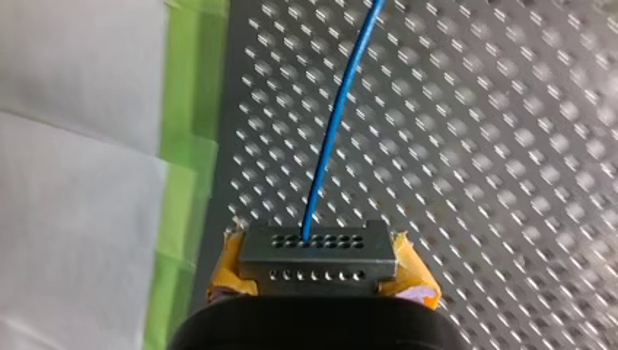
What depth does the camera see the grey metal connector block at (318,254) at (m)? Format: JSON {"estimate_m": 0.115}
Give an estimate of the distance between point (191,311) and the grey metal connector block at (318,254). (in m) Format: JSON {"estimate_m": 0.296}
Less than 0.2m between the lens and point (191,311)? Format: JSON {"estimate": false}
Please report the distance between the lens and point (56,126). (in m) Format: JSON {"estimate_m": 0.394}
